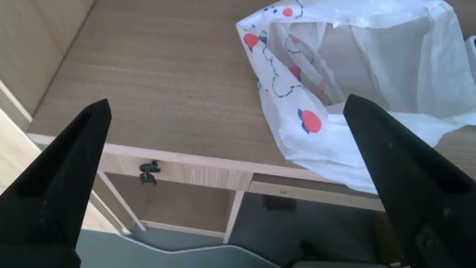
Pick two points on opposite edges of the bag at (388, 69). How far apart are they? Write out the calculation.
Actual size ≈ 28.7 cm
Edge pixels: (267, 123), (462, 38)
Size in pixels = √((462 - 267)² + (123 - 38)²) = 213 px
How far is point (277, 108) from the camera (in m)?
0.356
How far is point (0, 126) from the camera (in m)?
0.409
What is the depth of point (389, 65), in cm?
45.7
